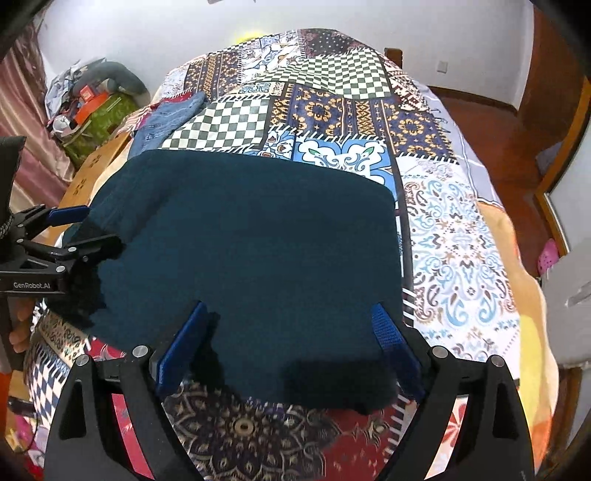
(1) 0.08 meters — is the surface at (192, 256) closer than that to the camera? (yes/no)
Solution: no
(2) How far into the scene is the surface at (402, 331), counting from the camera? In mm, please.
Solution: Close to 79 millimeters.
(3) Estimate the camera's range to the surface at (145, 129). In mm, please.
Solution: 413 millimeters from the camera.
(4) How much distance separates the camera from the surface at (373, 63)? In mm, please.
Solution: I'd say 328 millimeters.
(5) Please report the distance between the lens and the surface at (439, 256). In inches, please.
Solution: Close to 7 inches.
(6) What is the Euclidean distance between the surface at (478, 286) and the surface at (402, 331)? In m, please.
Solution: It comes to 0.12 meters.
